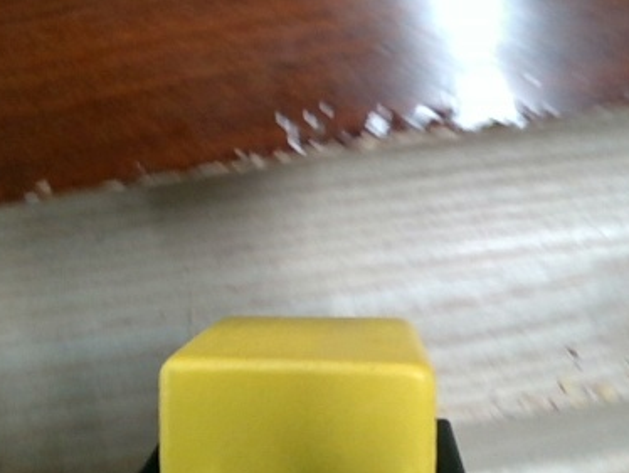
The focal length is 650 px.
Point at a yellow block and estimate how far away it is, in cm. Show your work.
Location: (300, 428)
Edge pixels: (162, 467), (434, 467)
Apparent size = 434 - 162 = 272 px
Actual size ≈ 4.8 cm
Depth = focal length * actual size / apparent size = 650 * 4.8 / 272 = 11.5 cm
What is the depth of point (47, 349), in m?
0.23
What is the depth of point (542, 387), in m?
0.24
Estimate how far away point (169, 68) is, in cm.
14.1
